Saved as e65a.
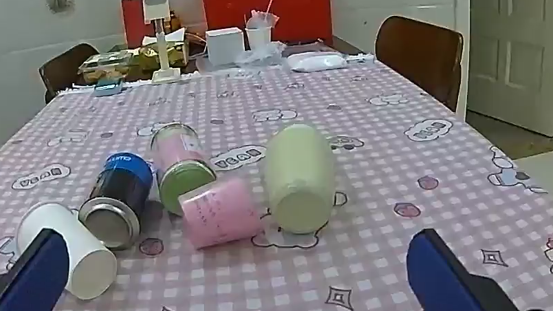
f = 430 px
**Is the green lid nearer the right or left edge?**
Left.

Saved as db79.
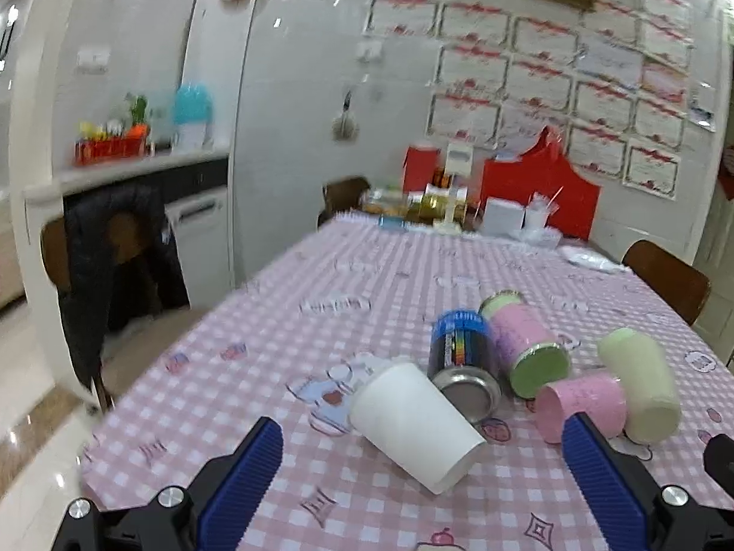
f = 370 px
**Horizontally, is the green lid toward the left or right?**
Right.

